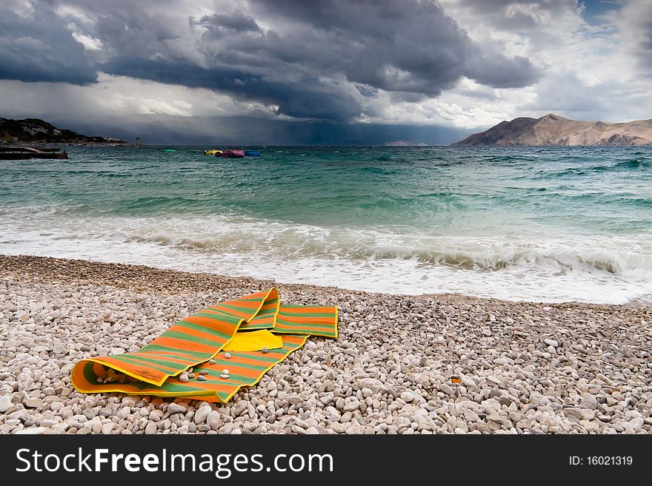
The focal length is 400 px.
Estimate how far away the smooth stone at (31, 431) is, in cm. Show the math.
Endpoints: (14, 431), (45, 431)
Actual span ≈ 19.1 cm
Apparent span = 45 − 14 = 31 px
Distance from the camera = focal length × actual span / apparent span = 400 × 19.1 / 31 = 246.5 cm
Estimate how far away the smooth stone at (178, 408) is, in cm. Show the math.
Endpoints: (167, 408), (186, 408)
Actual span ≈ 13.9 cm
Apparent span = 186 − 167 = 19 px
Distance from the camera = focal length × actual span / apparent span = 400 × 13.9 / 19 = 292.6 cm
